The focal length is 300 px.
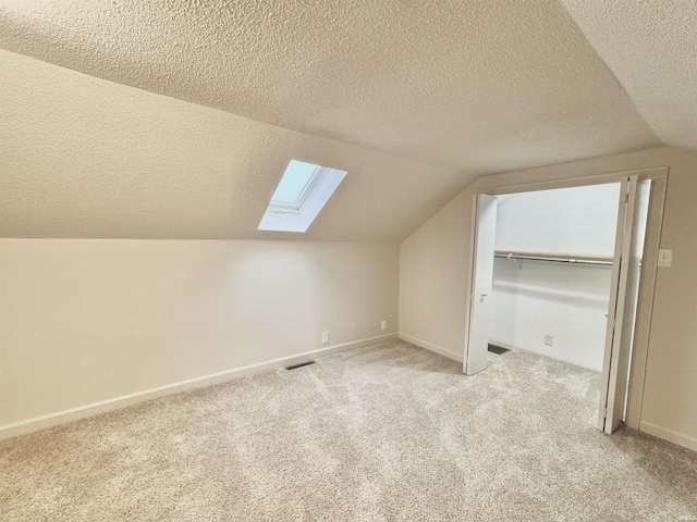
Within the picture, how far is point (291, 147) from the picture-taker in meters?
1.87

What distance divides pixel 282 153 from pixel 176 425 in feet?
6.47

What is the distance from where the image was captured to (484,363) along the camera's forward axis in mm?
2928

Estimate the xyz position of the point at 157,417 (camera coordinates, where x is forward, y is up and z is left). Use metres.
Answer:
(2.13, -1.12, 1.37)

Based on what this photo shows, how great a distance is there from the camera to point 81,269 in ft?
6.80

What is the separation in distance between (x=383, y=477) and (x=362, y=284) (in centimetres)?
209

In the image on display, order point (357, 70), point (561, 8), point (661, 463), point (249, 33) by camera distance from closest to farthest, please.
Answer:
1. point (561, 8)
2. point (249, 33)
3. point (357, 70)
4. point (661, 463)

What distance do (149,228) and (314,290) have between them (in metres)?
1.57

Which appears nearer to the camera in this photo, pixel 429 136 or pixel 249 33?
pixel 249 33

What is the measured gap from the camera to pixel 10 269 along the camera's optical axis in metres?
1.86

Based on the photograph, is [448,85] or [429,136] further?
[429,136]

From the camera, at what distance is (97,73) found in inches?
46.3

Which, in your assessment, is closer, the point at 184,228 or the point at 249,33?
the point at 249,33

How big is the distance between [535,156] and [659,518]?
6.94 ft

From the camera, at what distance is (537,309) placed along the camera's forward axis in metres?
3.30

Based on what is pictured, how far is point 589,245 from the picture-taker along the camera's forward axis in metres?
2.95

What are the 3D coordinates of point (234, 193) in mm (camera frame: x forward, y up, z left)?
(2098, 481, 805)

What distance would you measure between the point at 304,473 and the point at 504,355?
8.51ft

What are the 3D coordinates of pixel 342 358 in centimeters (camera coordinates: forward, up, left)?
(319, -105, 6)

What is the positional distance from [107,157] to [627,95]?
8.05 feet

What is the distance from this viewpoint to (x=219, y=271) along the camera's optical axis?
261 centimetres

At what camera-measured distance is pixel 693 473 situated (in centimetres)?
164

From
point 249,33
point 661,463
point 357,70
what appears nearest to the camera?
point 249,33
